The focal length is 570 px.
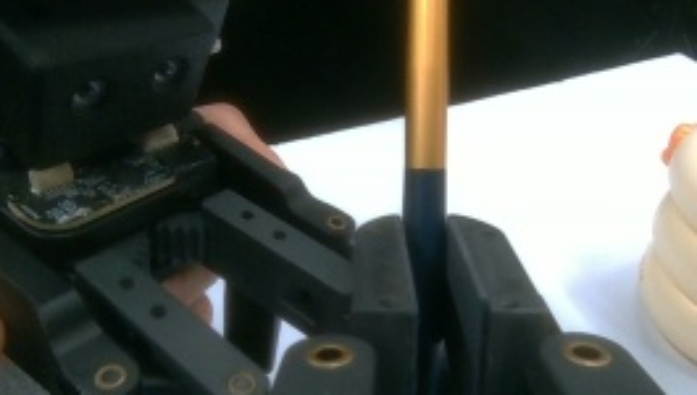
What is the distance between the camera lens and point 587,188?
0.370 metres

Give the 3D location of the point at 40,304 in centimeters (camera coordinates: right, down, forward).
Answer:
(-5.8, 2.0, 10.8)

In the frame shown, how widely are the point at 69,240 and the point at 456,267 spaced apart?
0.276 feet

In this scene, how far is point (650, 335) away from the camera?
0.270 meters

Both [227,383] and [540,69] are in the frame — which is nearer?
[227,383]

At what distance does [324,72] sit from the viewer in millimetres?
877

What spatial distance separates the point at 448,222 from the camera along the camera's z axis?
89mm

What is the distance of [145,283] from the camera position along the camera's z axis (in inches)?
4.68

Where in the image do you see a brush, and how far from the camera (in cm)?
(424,77), 8.4 cm

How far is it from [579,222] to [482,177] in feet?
0.244

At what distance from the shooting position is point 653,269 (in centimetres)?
26.8

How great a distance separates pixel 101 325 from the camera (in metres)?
0.117

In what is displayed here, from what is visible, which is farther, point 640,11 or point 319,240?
point 640,11

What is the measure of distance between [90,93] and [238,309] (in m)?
0.069

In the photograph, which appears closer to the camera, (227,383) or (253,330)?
(227,383)

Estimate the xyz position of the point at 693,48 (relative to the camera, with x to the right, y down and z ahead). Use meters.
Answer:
(0.686, -0.296, 1.122)

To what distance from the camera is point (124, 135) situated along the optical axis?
14.1 cm

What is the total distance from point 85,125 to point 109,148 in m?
0.016
